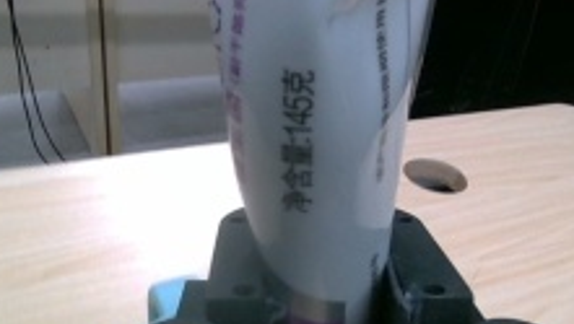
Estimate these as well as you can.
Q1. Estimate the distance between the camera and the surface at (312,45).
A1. 2.6 inches

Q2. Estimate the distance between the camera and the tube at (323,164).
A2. 2.9 inches

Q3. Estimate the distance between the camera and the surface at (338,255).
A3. 3.1 inches

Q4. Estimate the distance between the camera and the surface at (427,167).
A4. 17.7 inches

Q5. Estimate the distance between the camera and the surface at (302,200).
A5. 3.0 inches

